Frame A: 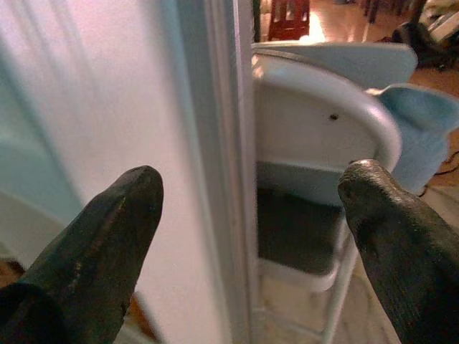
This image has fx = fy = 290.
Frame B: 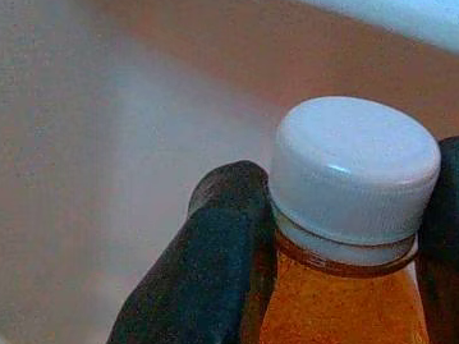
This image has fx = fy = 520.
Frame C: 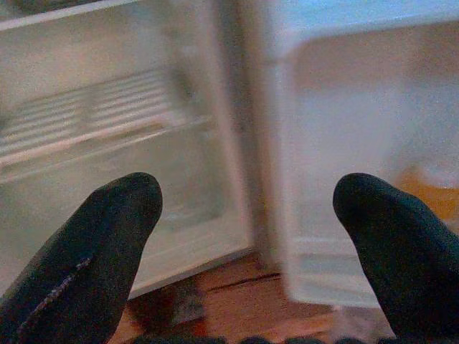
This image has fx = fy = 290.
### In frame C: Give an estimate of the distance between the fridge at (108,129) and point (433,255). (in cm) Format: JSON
{"result_cm": 41.4}

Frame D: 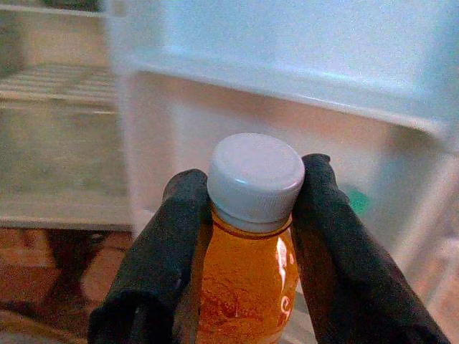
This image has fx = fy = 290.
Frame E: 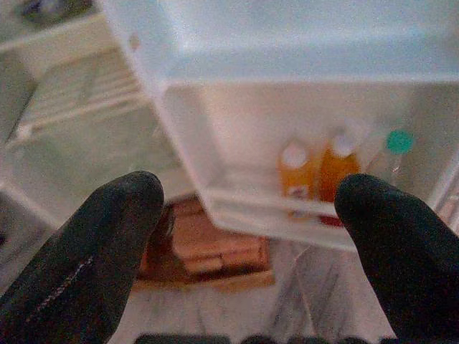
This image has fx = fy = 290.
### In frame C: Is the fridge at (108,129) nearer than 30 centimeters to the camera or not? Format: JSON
{"result": false}

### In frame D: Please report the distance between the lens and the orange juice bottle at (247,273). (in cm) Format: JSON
{"result_cm": 9.6}

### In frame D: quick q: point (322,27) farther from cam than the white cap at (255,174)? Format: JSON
{"result": true}

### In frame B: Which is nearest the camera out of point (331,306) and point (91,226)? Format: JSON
{"result": "point (331,306)"}

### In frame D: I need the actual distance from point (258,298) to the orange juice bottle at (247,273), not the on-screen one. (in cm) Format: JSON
{"result_cm": 1.3}

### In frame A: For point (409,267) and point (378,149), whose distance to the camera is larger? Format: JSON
{"result": "point (378,149)"}

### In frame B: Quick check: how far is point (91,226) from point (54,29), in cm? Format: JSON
{"result_cm": 11.0}

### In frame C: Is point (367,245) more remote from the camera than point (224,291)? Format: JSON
{"result": false}

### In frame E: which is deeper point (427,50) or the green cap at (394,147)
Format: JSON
{"result": "green cap at (394,147)"}

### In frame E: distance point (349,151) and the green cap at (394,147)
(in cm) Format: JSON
{"result_cm": 6.0}

